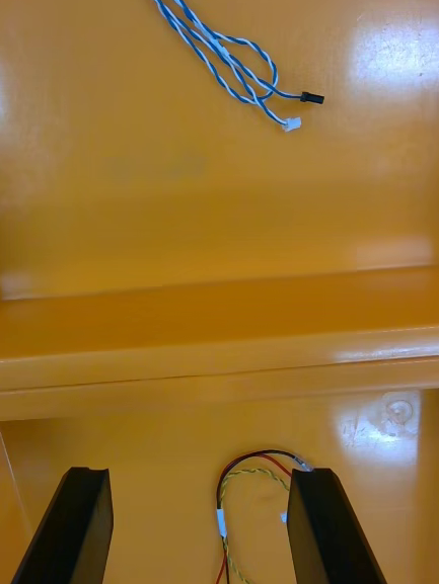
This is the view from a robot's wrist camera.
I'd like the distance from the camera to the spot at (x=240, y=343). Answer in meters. 0.167
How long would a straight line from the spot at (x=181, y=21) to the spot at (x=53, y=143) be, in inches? 3.3
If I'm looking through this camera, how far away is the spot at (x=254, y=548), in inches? 11.6
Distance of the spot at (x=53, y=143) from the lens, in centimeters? 19.5
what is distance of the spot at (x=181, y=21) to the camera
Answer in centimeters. 17.9
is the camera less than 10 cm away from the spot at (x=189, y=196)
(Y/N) N
